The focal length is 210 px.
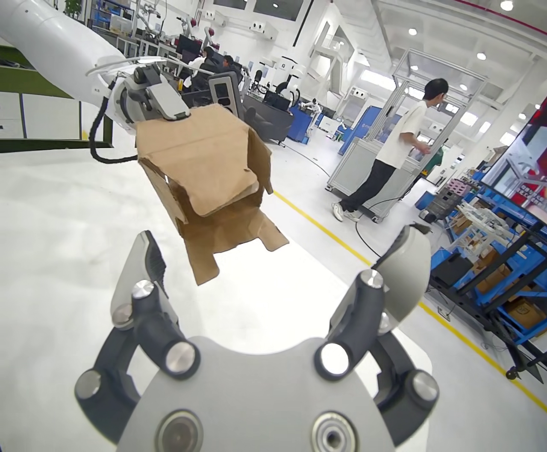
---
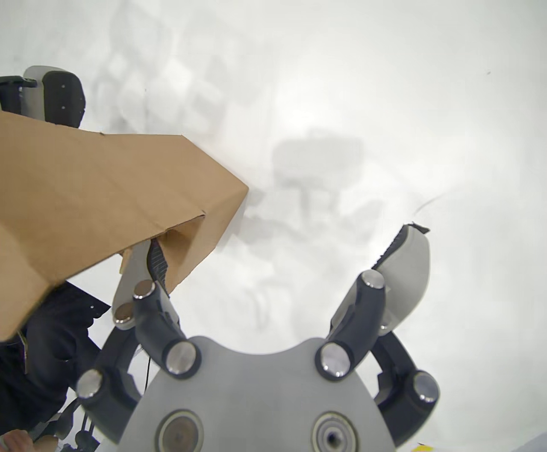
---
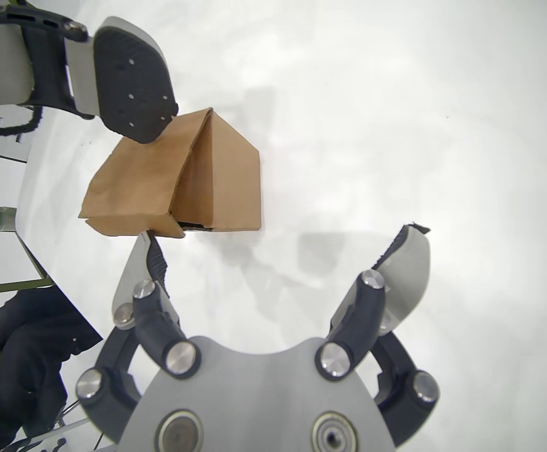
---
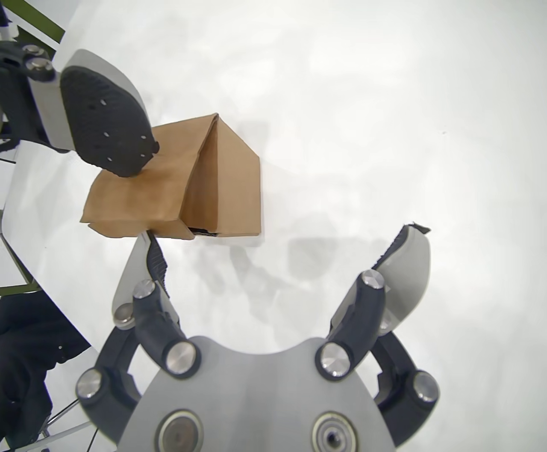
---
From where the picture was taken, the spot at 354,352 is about seven centimetres away.
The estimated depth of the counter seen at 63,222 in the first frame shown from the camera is thirty-eight centimetres.
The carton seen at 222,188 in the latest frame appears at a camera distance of fifteen centimetres.
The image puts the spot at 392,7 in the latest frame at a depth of eighteen centimetres.
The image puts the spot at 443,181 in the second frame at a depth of sixteen centimetres.
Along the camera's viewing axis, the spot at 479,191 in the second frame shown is fifteen centimetres out.
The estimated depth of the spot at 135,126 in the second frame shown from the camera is twenty-one centimetres.
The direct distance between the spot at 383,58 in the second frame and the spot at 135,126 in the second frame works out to twenty-three centimetres.
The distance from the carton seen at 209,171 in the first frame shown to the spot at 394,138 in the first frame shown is two hundred forty-seven centimetres.
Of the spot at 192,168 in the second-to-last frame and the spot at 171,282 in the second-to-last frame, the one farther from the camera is the spot at 171,282 in the second-to-last frame.
